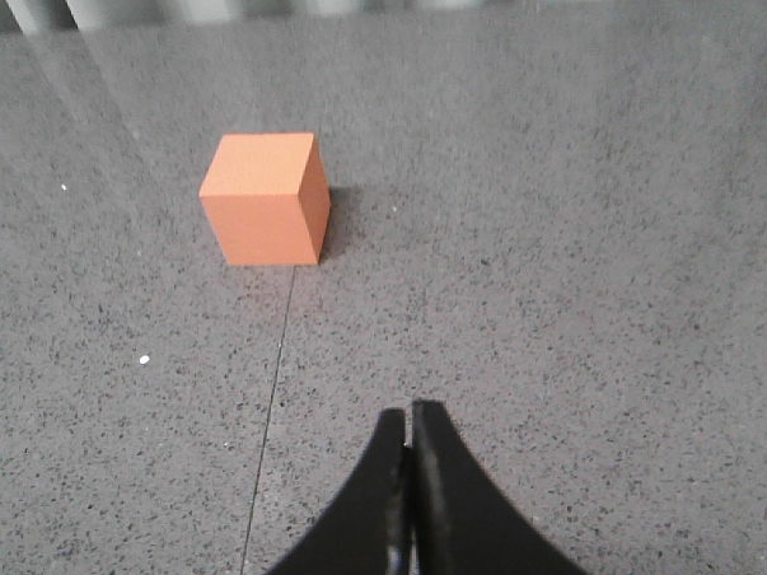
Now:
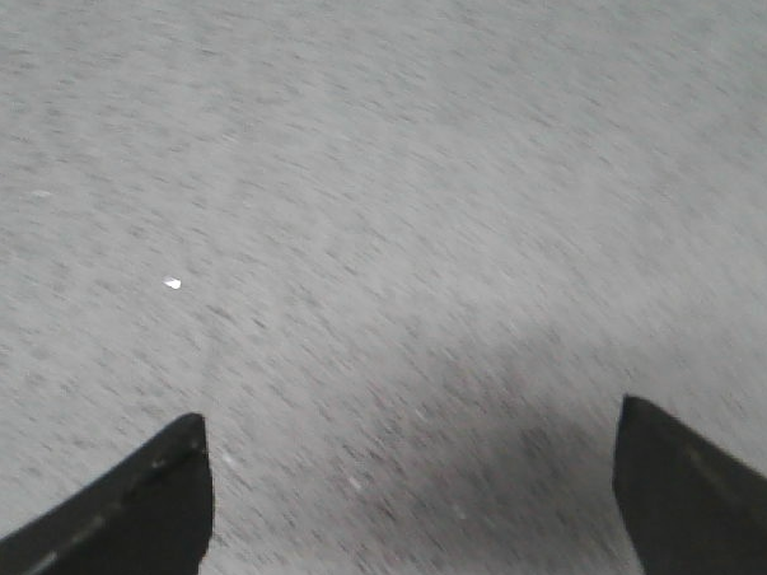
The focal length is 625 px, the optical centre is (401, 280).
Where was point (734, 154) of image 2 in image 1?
[669, 133]
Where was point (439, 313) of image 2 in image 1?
[451, 234]
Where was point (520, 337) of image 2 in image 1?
[511, 244]
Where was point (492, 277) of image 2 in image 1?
[489, 212]
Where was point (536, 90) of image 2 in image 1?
[518, 112]
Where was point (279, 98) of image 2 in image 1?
[339, 130]
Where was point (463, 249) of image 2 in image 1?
[468, 199]
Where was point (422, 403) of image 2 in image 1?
[440, 283]
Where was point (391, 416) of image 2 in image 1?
[417, 291]
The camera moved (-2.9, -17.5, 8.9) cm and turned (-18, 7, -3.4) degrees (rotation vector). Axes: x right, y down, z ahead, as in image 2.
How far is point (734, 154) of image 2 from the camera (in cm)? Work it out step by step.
Match in image 1: (669, 133)
Lens distortion: small
Corrected for the turn = (669, 133) rotated by (18, -7, 3.4) degrees = (625, -69)
Shift in y = -69 - 154 = -223 px
Pixels from centre = -69 - 280 = -349 px
Depth = (focal length · move down - pixels from centre · move ahead) / shift = (625 · (-17.5) - (-349) · 8.9) / (-223) = (-10937.5 - (-3106.1)) / (-223) = -7831.4 / (-223) = 35.1 cm
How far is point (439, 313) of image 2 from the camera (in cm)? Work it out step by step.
Match in image 1: (451, 234)
Lens distortion: small
Corrected for the turn = (451, 234) rotated by (18, -7, 3.4) degrees = (384, 26)
Shift in y = 26 - 313 = -287 px
Pixels from centre = 26 - 280 = -254 px
Depth = (focal length · move down - pixels from centre · move ahead) / shift = (625 · (-17.5) - (-254) · 8.9) / (-287) = (-10937.5 - (-2260.6)) / (-287) = -8676.9 / (-287) = 30.2 cm
